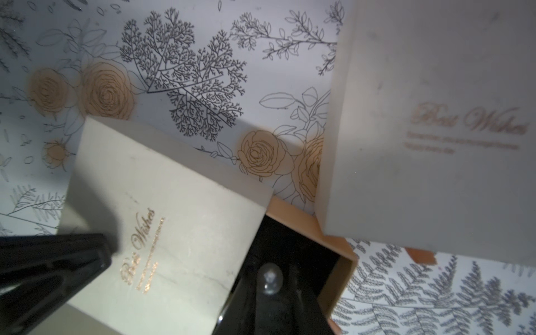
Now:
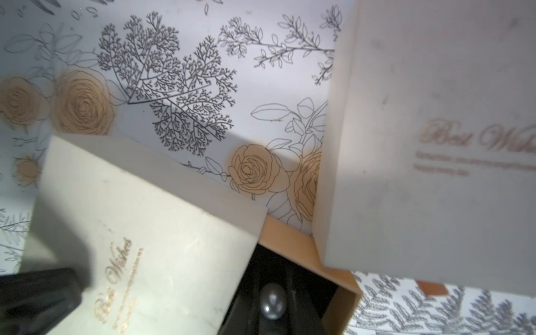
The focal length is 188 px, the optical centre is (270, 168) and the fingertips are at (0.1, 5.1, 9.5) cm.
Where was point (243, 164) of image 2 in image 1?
[252, 148]
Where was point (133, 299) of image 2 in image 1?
[155, 263]
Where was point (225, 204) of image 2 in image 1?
[236, 182]
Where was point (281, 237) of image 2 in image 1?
[286, 212]
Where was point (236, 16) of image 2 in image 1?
[246, 11]
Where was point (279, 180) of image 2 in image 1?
[285, 163]
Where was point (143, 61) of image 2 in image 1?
[161, 53]
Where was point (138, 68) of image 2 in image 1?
[156, 60]
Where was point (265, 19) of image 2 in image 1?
[273, 14]
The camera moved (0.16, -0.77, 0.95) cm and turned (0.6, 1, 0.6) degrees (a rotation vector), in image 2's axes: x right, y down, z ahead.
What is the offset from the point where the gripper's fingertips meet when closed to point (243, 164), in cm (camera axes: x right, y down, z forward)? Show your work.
Match in image 1: (252, 148)
Lens distortion: small, but non-square pixels can throw off triangulation
Depth by eye ≈ 10.6 cm
Right of the camera = (x - centre x) · depth / focal length = (243 - 270) · 10.6 / 188 = -1.5 cm
Down from the camera = (y - centre y) · depth / focal length = (164 - 168) · 10.6 / 188 = -0.2 cm
Offset = (right, down, depth) - fingertips = (-1.5, -0.2, 10.6) - (0.1, 5.1, 9.5) = (-1.6, -5.3, 1.1) cm
Is that point where the fingertips would close? no
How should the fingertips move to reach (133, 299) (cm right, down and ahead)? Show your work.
Match in image 1: (155, 263)
Lens distortion: small
With the camera's turn undone = (155, 263) rotated by (-0.6, -1, -0.6) degrees = (151, 268)
Disparity in y = 268 - 299 = -31 px
Pixels from centre = 268 - 168 = 100 px
Depth = (focal length · move down - pixels from centre · move ahead) / disparity = (188 · (-0.77) - 100 · 0.95) / (-31) = (-144.76 - 95) / (-31) = -239.76 / (-31) = 7.7 cm
Right of the camera ≈ -5.7 cm
Down from the camera ≈ 5.0 cm
Offset = (right, down, depth) - fingertips = (-5.7, 5.0, 7.7) - (0.1, 5.1, 9.5) = (-5.8, -0.1, -1.8) cm
Is that point where the fingertips would close? no
